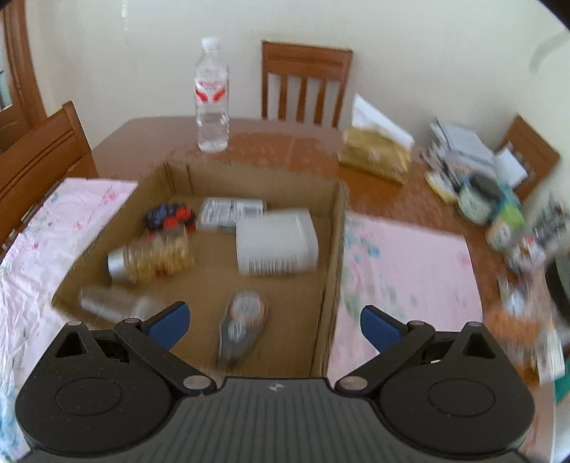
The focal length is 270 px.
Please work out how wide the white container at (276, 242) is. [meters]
0.083 metres.
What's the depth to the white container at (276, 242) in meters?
0.268 metres.
